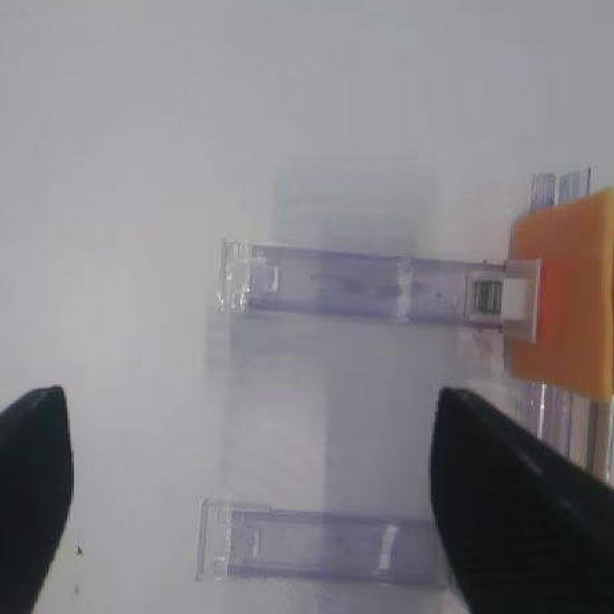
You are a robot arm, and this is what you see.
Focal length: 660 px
> Estimate how far the thin pale orange cheese slice at <573, 237> sits to the left or right of the gripper tips. Give it in cm. Digits only. Use signs: + is left.
-14
> Along the approach axis only, how far from the fingertips to the thin pale orange cheese slice at <573, 237>? Give it in cm. Digits only.
16
